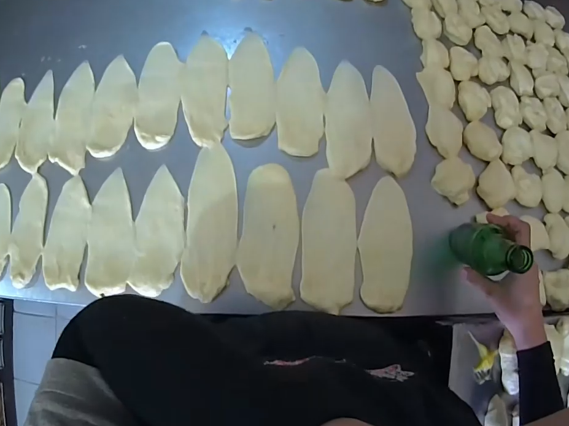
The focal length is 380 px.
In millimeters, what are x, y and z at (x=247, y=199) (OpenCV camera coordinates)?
(-52, -19, 523)

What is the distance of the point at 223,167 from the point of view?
1.745 feet

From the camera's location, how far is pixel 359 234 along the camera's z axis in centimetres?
51.7

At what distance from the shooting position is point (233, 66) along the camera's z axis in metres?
0.566

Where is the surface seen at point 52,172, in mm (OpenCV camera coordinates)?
(-363, -73, 518)

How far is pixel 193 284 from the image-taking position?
489mm

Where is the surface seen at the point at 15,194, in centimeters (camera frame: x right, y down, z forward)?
(-43.8, -4.1, 50.7)

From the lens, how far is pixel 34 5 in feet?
1.951

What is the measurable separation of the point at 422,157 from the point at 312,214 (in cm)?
19.2

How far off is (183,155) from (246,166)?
94 mm

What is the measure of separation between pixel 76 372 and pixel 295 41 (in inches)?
22.34

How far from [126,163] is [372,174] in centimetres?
36.1

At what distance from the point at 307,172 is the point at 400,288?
0.677 feet

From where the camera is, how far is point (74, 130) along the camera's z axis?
53.4 centimetres

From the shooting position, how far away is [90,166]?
20.71 inches

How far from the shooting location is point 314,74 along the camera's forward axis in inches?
22.15

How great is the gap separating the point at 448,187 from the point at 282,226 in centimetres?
25.1

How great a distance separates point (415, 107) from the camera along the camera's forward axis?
55.7 centimetres
